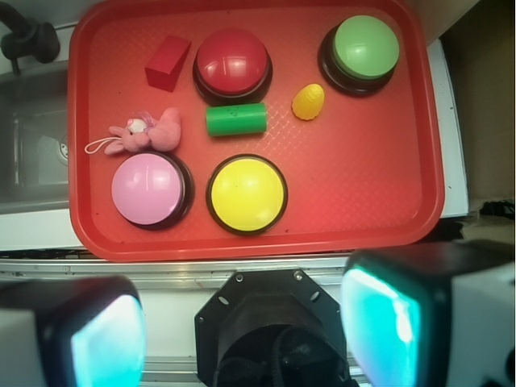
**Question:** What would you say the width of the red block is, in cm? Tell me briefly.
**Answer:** About 3.1 cm across.

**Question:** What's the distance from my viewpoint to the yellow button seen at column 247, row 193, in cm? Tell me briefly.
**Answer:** Maybe 25.6 cm.

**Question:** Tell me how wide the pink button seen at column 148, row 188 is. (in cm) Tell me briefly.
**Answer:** Maybe 6.7 cm.

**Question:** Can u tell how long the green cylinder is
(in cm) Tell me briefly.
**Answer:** Maybe 6.1 cm.

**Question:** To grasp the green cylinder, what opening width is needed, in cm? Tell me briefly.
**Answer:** 3.0 cm or so.

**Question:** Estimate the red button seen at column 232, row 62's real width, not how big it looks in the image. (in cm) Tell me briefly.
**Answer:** That'd be about 7.6 cm.

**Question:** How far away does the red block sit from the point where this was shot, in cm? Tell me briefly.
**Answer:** That's 27.2 cm.

